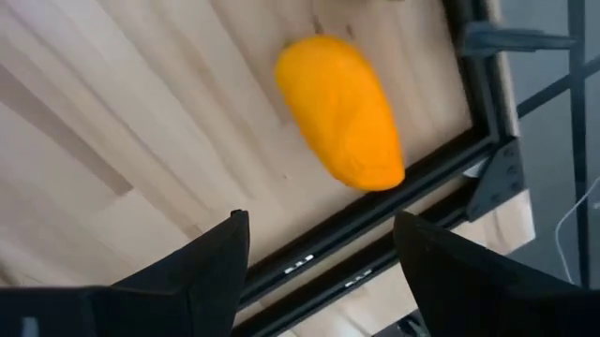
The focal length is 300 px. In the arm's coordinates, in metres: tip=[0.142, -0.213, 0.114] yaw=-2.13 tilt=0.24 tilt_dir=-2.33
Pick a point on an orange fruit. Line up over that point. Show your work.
Orange fruit: pixel (342, 111)
Going straight down, the gripper lands at: (273, 130)
Offset right in the picture: about 0.035 m
Offset up in the picture: about 0.022 m
Picture right, in the arm's axes = (cos(yaw), sin(yaw)) = (cos(-2.13), sin(-2.13)) = (-0.531, -0.848)
Picture up, in the arm's axes = (-sin(yaw), cos(yaw)) = (0.848, -0.531)
Move = offset right * picture right + offset up * picture up = 0.035 * (-0.531, -0.848) + 0.022 * (0.848, -0.531) = (0.000, -0.041) m
Target = tip + move = (0.142, -0.213) + (0.000, -0.041) = (0.142, -0.254) m
Length of the move = sqrt(0.000^2 + (-0.041)^2) = 0.041 m
Lined up already (within 0.02 m)? 0.041 >= 0.02, so no
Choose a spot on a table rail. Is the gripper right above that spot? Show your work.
Table rail: pixel (352, 220)
Going straight down, the gripper lands at: (273, 130)
Offset right in the picture: about 0.062 m
Offset up in the picture: about -0.079 m
Picture right, in the arm's axes = (cos(yaw), sin(yaw)) = (cos(-2.13), sin(-2.13)) = (-0.531, -0.848)
Picture up, in the arm's axes = (-sin(yaw), cos(yaw)) = (0.848, -0.531)
Move = offset right * picture right + offset up * picture up = 0.062 * (-0.531, -0.848) + (-0.079) * (0.848, -0.531) = (-0.100, -0.011) m
Target = tip + move = (0.142, -0.213) + (-0.100, -0.011) = (0.042, -0.224) m
Length of the move = sqrt((-0.100)^2 + (-0.011)^2) = 0.101 m
Lined up (within 0.02 m)? 0.101 >= 0.02, so no
